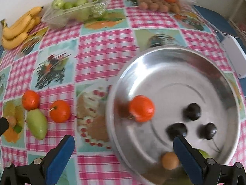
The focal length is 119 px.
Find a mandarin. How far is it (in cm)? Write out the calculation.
Pixel: (141, 108)
Edge pixels: (133, 98), (151, 119)
Apparent span = sqrt((151 - 133)^2 + (119 - 98)^2) = 28 px
Physical span: about 3.7 cm
Depth = focal length * physical span / apparent span = 119 * 3.7 / 28 = 15.7 cm
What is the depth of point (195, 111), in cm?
15.2
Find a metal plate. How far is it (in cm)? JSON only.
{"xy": [178, 69], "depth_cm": 19.4}
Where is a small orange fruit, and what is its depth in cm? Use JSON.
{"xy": [169, 160], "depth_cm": 13.7}
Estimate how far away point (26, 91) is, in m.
0.17
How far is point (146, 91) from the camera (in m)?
0.19
